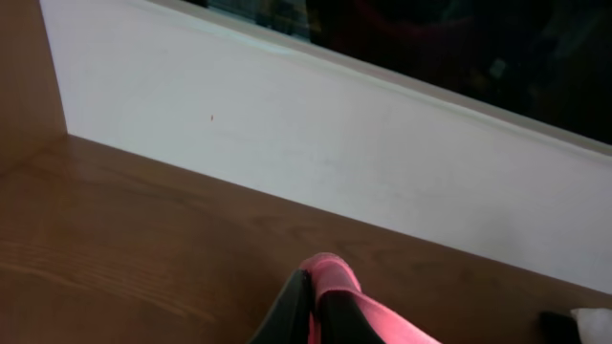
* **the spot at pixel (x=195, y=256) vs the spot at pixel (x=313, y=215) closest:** The spot at pixel (x=195, y=256).
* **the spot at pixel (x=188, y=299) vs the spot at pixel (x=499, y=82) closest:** The spot at pixel (x=188, y=299).
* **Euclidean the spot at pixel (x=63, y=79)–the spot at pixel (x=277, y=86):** 48 centimetres.
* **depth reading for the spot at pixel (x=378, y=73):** 63 centimetres.
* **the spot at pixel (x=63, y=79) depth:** 68 centimetres.
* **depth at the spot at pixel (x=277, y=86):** 64 centimetres.
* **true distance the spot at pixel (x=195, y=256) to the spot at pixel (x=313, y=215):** 30 centimetres.
